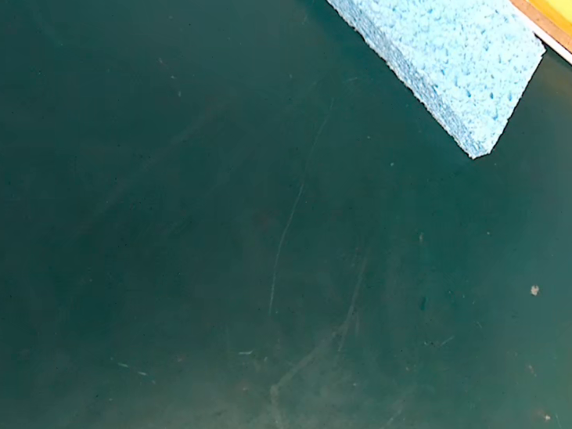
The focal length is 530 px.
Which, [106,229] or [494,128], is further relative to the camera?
[494,128]

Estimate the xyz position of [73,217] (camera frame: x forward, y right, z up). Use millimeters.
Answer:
(192, -64, -1)

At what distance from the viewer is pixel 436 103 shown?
23.4cm

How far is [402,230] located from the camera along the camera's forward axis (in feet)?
0.752

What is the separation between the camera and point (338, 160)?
0.224m

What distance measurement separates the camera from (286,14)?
0.225 m

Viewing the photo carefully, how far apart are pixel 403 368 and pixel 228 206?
0.316 feet

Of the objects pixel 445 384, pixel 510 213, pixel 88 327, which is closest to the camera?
pixel 88 327

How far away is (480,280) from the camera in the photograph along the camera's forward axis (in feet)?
0.786

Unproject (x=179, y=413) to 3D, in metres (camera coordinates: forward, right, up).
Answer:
(0.194, -0.033, -0.063)

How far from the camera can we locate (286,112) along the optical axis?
0.219 m

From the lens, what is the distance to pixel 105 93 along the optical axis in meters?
0.200

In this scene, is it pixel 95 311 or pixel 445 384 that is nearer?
pixel 95 311

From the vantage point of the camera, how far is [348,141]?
0.226 meters

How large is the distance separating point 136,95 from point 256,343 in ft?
0.302

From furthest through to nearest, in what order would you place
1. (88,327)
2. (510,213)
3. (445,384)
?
(510,213) > (445,384) > (88,327)

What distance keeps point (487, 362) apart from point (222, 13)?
0.182 metres

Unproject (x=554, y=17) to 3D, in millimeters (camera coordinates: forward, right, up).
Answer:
(258, 143, 99)

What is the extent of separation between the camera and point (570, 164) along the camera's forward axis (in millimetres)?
269

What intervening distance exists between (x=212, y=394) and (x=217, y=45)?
0.120 m

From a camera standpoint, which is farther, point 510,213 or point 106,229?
point 510,213

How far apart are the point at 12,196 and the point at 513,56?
212 millimetres
